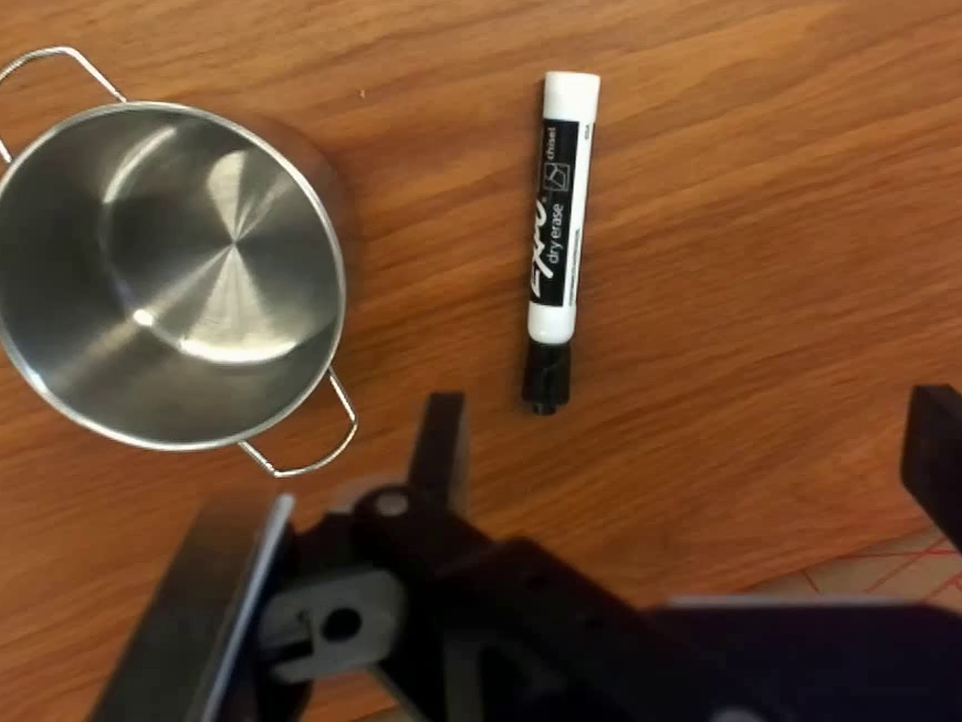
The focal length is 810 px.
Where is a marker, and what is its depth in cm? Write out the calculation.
Location: (561, 225)
Endpoints: (538, 413), (572, 72)
Span in pixels = sqrt((572 - 538)**2 + (413 - 72)**2) = 343 px
True span ~ 12.1 cm
Depth = focal length * true span / span in pixels = 810 * 12.1 / 343 = 28.6 cm
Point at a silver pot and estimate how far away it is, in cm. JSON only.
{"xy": [164, 280], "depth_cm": 28.5}
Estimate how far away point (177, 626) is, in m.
0.089
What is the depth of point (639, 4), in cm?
27.7
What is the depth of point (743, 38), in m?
0.283
